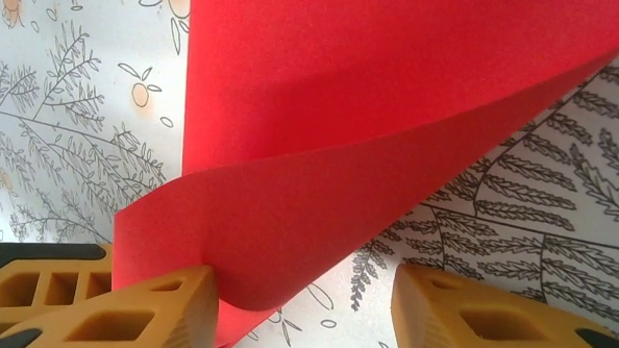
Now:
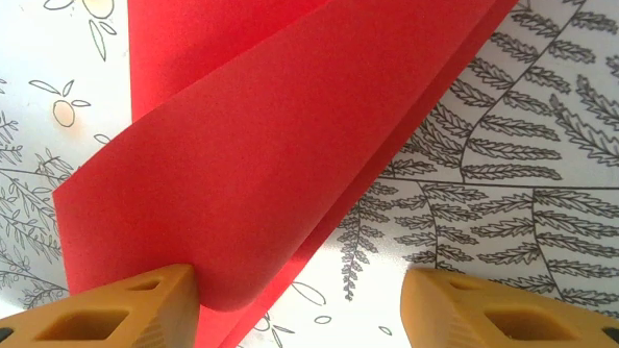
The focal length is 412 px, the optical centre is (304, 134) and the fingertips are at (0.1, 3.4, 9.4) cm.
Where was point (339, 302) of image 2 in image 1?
[345, 310]
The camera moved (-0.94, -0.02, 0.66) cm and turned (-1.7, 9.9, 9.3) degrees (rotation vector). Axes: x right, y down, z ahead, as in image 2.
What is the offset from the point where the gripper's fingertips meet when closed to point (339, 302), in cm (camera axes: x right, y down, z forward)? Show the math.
Match in image 1: (345, 310)
Lens distortion: small
Without the rotation = (345, 310) rotated by (1.7, -9.9, -9.3) degrees = (300, 291)
Disparity in x = 300 - 339 = -39 px
Pixels from centre = 300 - 304 = -4 px
Depth = (focal length × move right - pixels from centre × move ahead) / disparity = (412 × (-0.94) - (-4) × 0.66) / (-39) = (-387.28 - (-2.64)) / (-39) = -384.64 / (-39) = 9.9 cm
Right of the camera = (x - centre x) × depth / focal length = (339 - 304) × 9.9 / 412 = 0.8 cm
Down from the camera = (y - centre y) × depth / focal length = (302 - 134) × 9.9 / 412 = 4.0 cm
Offset = (right, down, depth) - fingertips = (0.8, 4.0, 9.9) - (0.1, 3.4, 9.4) = (0.7, 0.6, 0.5) cm
Between the fingers? yes
